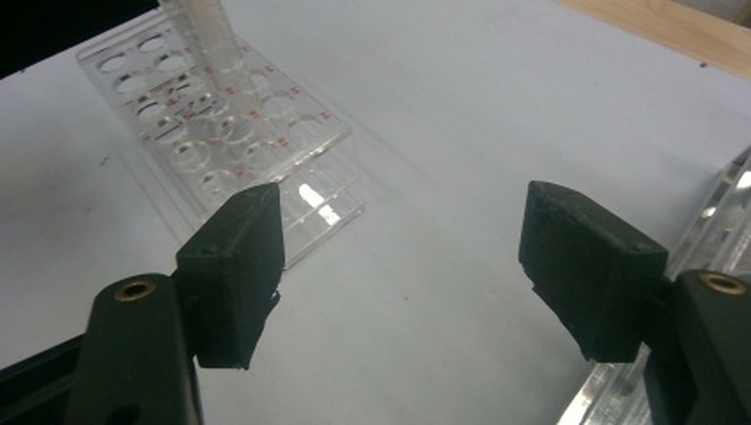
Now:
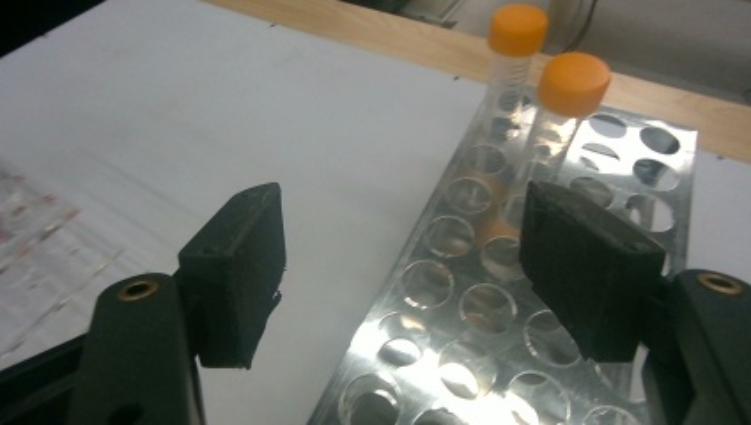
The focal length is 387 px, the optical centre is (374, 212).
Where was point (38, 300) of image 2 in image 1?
hidden
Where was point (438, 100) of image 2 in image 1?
[680, 88]
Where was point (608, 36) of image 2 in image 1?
out of view
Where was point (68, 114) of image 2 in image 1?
[285, 39]
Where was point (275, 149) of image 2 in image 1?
[490, 110]
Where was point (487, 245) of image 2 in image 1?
out of view
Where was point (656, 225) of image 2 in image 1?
out of view
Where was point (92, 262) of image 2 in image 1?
[312, 187]
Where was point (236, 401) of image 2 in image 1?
[453, 356]
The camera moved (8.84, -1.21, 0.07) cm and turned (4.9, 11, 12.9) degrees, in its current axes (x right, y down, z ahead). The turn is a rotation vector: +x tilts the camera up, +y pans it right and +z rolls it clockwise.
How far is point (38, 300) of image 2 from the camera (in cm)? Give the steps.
Same point in image 1: hidden, so can't triangulate
Depth by eye ≈ 22.4 cm
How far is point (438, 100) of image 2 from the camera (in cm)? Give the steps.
Same point in image 1: (680, 88)
Lens distortion: small
Without the rotation = (680, 88) rotated by (-4.9, -11, -12.9) degrees = (543, 87)
Disparity in x = 543 - 438 = 105 px
Pixels from centre = 543 - 374 = 169 px
Depth = (focal length · move right - pixels from centre · move ahead) / disparity = (387 · 8.84 - 169 · 0.07) / 105 = (3421.08 - 11.83) / 105 = 3409.25 / 105 = 32.5 cm
